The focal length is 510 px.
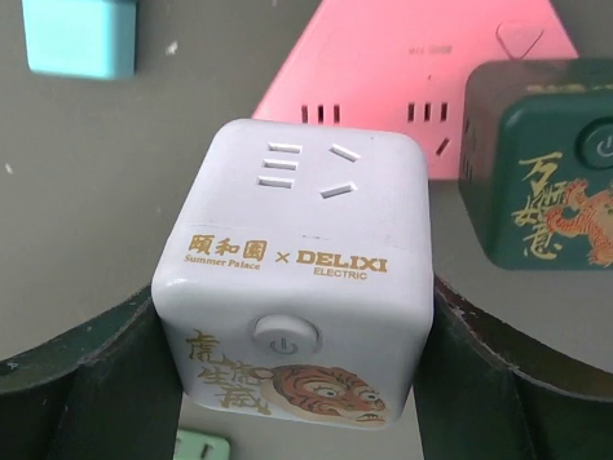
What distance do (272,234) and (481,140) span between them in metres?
0.089

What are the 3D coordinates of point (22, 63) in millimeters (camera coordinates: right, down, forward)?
(-136, -80, 239)

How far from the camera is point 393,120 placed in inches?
7.75

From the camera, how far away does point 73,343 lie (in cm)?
9.0

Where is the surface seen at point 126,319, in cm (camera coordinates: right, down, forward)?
(-3.6, 1.8, 10.1)

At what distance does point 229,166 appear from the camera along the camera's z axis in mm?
118

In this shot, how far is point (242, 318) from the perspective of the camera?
10.0cm

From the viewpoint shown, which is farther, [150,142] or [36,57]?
[150,142]

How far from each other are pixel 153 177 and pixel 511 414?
0.213 metres

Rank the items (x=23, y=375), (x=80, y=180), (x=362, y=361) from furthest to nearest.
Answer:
(x=80, y=180), (x=362, y=361), (x=23, y=375)

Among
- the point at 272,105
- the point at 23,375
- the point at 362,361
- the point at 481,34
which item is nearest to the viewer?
the point at 23,375

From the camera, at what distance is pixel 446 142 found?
0.657ft

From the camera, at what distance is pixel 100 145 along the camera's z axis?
0.247 m

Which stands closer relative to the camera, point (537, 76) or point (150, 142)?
point (537, 76)

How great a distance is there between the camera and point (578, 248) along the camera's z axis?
0.152 metres

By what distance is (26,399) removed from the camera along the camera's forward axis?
5.9cm

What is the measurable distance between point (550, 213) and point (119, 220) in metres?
0.200

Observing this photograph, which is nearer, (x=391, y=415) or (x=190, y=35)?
(x=391, y=415)

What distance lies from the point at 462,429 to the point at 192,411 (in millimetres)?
225

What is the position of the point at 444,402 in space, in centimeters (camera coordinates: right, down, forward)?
(2.8, 3.5, 10.5)

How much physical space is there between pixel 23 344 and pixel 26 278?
0.135 ft

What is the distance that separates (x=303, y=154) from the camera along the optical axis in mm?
121

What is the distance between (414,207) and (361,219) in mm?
13
